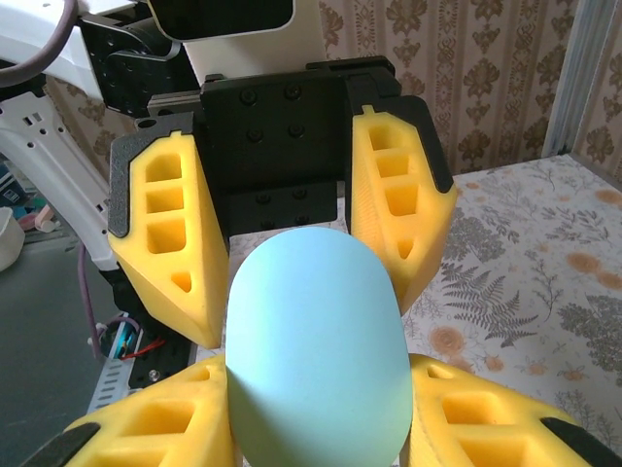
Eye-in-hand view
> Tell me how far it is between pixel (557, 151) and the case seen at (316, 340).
904 millimetres.
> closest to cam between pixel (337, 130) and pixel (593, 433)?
Pixel (337, 130).
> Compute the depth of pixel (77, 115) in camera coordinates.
656 millimetres.
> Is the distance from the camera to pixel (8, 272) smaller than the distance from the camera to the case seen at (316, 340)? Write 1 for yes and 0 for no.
0
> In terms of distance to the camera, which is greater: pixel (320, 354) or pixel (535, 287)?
Pixel (535, 287).
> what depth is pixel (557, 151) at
797 millimetres.
